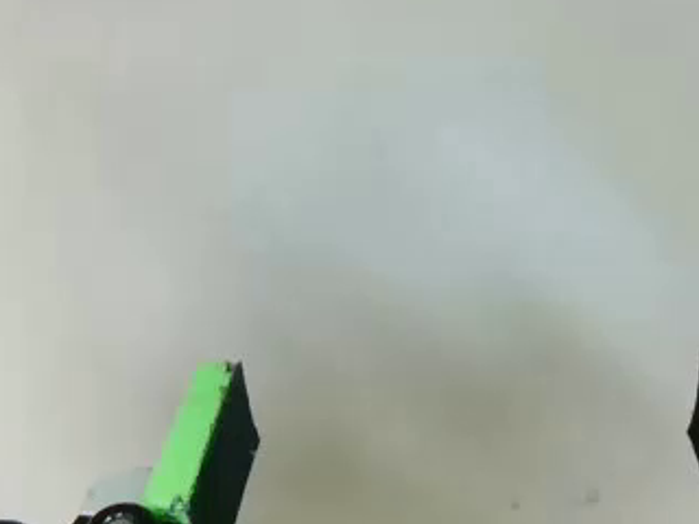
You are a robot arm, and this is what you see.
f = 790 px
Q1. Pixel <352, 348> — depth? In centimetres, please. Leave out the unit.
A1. 25.1

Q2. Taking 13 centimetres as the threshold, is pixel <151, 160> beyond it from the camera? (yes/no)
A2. yes

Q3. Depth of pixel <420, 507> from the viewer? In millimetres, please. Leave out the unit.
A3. 252

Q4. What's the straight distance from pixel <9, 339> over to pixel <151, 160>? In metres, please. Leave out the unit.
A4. 0.076

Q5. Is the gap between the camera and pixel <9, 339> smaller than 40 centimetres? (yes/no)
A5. yes

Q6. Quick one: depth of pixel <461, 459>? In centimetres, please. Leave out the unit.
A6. 25.2

